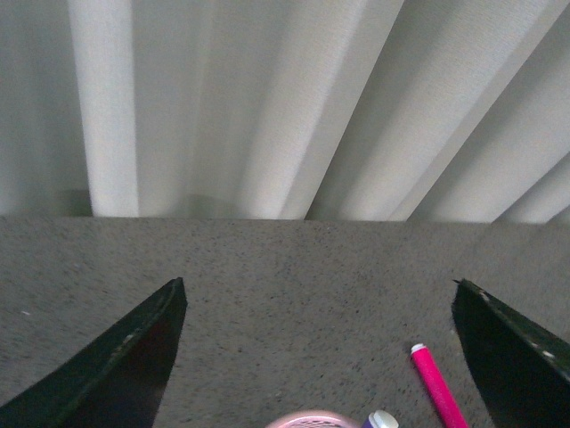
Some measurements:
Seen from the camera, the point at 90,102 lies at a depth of 272 mm.
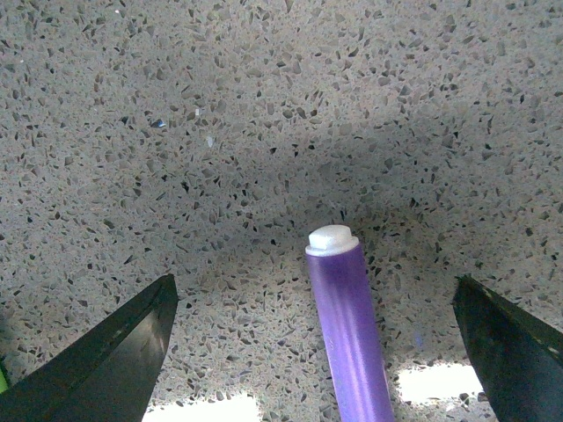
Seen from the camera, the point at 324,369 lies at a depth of 111 mm.
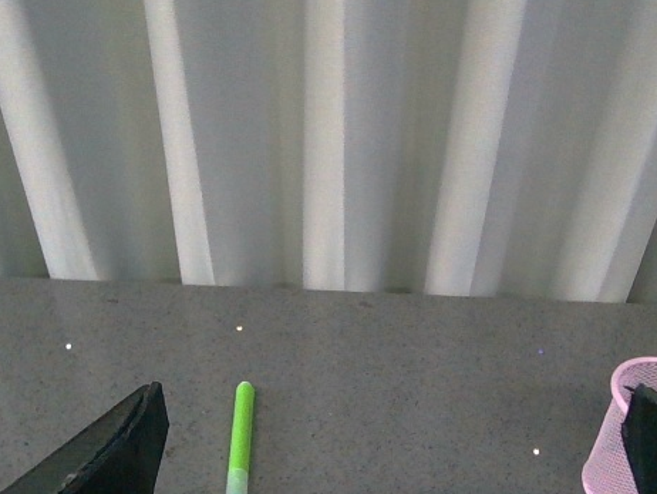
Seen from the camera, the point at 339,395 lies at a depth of 506 mm.
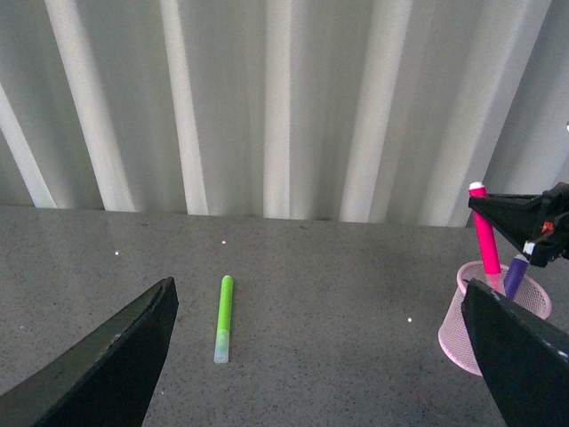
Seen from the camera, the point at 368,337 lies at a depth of 438 mm.
